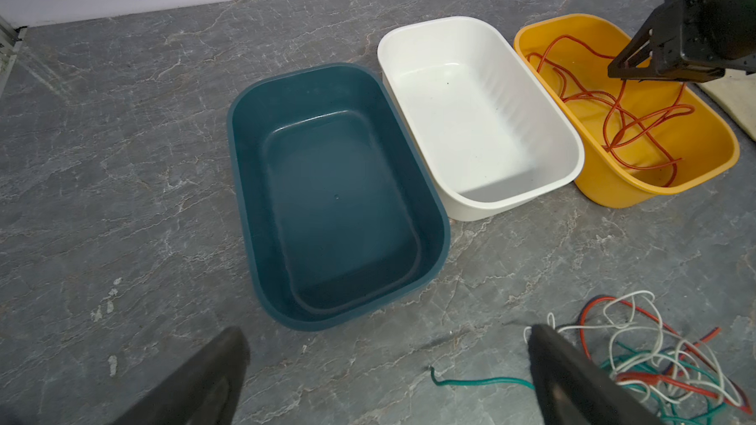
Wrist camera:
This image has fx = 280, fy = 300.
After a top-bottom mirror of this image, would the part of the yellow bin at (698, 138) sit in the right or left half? right
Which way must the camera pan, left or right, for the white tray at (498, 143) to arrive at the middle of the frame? right
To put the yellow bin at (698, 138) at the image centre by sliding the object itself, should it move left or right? left
